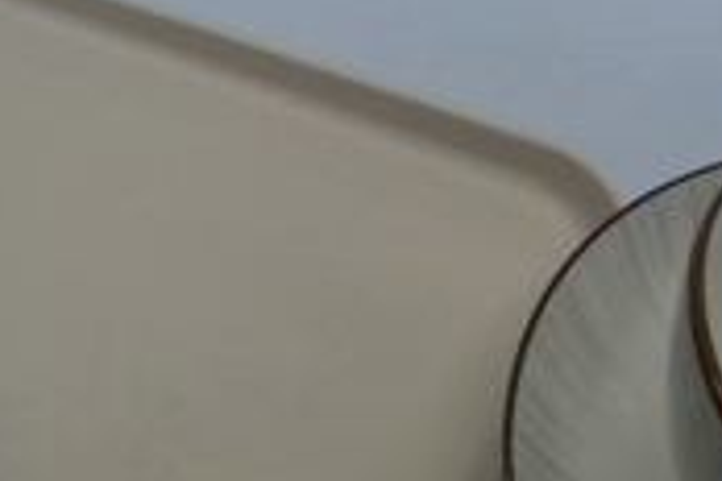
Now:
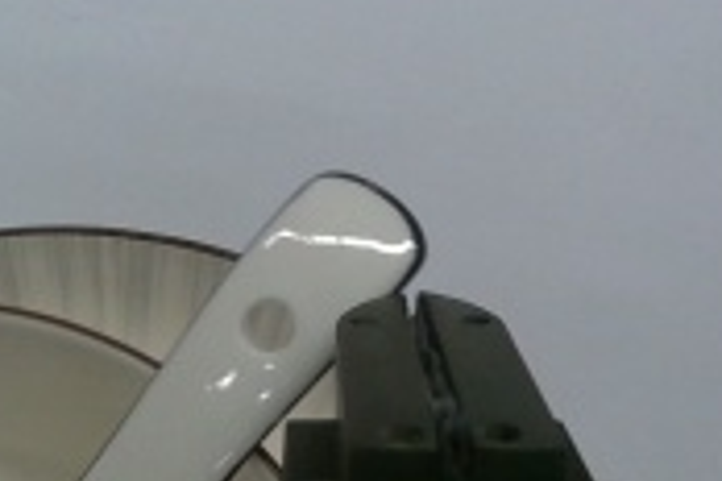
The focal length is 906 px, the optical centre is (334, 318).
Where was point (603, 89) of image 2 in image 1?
out of view
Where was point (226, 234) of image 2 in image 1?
out of view
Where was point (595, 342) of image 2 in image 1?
out of view
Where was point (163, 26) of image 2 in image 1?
out of view
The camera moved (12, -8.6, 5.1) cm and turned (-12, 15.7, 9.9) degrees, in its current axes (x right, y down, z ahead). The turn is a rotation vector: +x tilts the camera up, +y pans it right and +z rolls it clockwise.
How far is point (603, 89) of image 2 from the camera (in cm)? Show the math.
Match in image 1: out of view, so can't triangulate
Depth ≈ 24.8 cm
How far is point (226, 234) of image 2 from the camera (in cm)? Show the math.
Match in image 1: out of view, so can't triangulate
Depth ≈ 21.4 cm
